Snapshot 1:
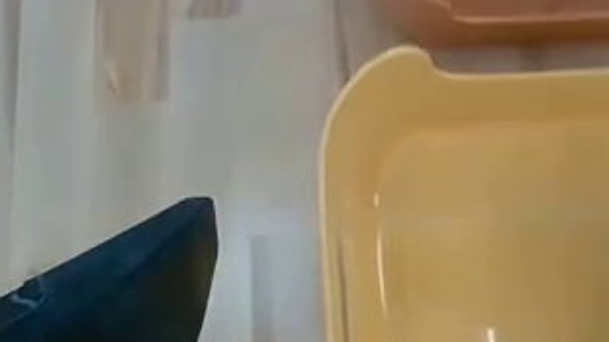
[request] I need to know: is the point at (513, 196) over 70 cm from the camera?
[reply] no
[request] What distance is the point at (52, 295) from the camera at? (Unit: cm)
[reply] 7.5 cm
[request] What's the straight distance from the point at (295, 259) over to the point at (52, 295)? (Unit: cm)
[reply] 28.5 cm
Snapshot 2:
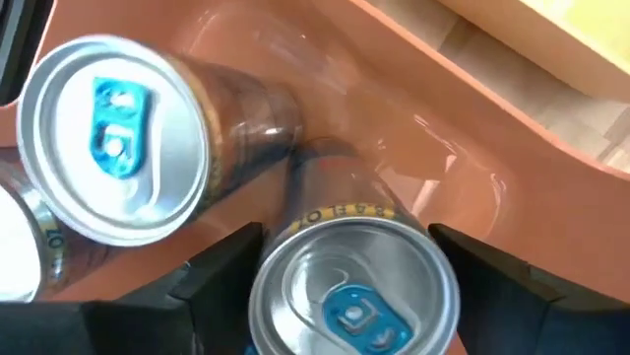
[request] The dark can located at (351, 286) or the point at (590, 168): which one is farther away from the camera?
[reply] the point at (590, 168)
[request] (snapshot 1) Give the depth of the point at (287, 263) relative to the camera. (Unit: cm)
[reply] 35.7 cm
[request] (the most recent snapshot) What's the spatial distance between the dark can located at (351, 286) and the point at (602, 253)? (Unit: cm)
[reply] 12.7 cm
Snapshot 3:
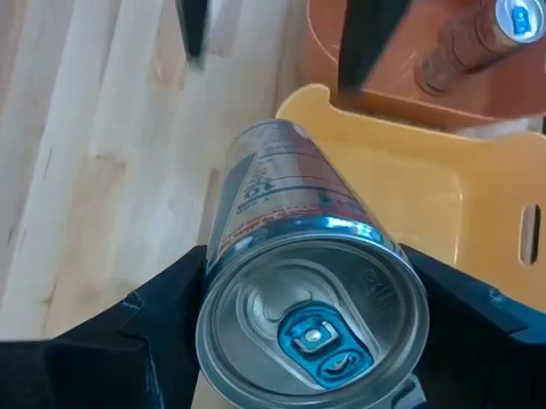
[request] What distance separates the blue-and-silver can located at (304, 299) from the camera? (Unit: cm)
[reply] 7.8 cm
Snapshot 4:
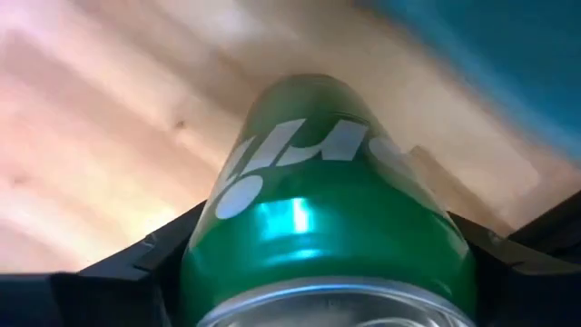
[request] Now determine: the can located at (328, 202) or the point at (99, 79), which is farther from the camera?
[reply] the point at (99, 79)
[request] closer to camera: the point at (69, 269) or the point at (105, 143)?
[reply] the point at (105, 143)
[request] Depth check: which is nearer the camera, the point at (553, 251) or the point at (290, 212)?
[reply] the point at (290, 212)
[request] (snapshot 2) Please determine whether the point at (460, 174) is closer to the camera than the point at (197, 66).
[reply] no
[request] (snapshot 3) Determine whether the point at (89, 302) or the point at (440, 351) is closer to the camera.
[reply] the point at (440, 351)
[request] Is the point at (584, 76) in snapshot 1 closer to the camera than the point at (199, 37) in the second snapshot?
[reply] no
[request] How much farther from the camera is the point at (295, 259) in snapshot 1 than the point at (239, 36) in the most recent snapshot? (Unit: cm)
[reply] 21.7 cm
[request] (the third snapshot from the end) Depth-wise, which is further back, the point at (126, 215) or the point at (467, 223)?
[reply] the point at (467, 223)
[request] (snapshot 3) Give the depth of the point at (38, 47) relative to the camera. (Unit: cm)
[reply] 38.8 cm
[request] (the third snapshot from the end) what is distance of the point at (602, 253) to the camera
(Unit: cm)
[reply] 13.3 cm
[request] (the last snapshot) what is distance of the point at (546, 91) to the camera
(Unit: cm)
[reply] 14.3 cm
